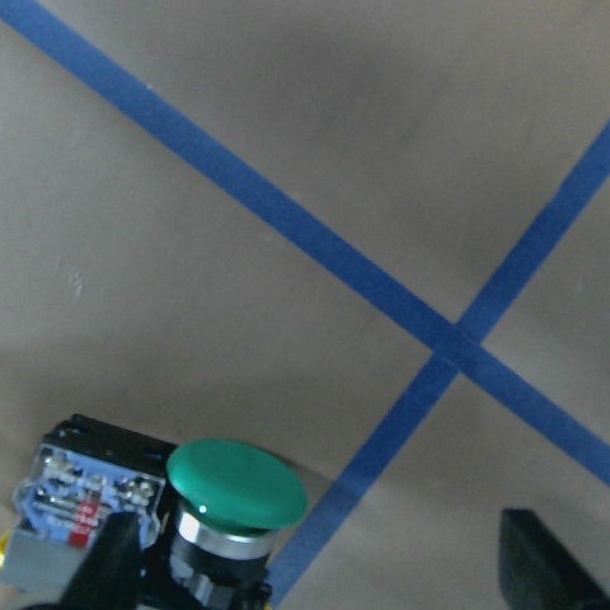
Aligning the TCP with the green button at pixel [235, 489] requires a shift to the left.
